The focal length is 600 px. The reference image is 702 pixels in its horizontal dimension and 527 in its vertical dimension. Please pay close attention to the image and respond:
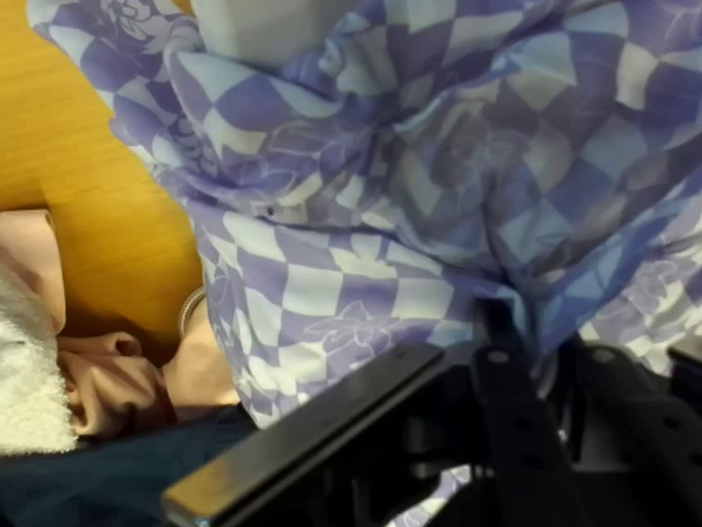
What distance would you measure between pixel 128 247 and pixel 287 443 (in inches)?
11.05

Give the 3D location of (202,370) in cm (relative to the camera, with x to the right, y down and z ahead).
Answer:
(-8.0, 5.9, 33.9)

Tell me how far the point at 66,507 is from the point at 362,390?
281 millimetres

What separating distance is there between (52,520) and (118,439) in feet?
0.160

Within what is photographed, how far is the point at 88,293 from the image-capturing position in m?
0.363

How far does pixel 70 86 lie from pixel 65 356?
134mm

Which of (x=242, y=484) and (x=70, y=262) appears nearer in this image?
(x=242, y=484)

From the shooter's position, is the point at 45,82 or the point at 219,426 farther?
the point at 219,426

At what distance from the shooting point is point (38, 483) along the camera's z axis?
0.318 m

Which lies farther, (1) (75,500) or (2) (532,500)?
(1) (75,500)

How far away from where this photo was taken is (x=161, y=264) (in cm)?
36.1

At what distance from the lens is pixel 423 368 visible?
119mm

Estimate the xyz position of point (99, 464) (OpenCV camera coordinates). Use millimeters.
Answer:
(-126, 102, 321)

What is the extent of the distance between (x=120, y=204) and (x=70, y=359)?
0.084 m

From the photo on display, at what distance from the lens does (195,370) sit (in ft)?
1.111

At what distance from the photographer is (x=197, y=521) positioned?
81 millimetres

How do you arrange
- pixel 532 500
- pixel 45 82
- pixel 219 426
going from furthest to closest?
pixel 219 426 > pixel 45 82 > pixel 532 500

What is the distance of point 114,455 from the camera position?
12.58 inches

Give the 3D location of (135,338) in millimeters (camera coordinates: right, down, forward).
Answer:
(-129, 45, 381)

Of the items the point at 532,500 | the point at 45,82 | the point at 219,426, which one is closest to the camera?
the point at 532,500

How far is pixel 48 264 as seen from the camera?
0.324m

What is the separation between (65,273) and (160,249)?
0.052m

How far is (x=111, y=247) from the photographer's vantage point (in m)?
0.349
